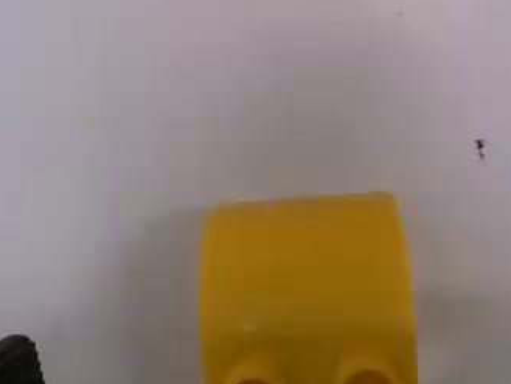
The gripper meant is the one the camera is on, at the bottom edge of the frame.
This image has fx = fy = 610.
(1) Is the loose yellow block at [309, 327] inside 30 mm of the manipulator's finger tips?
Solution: Yes
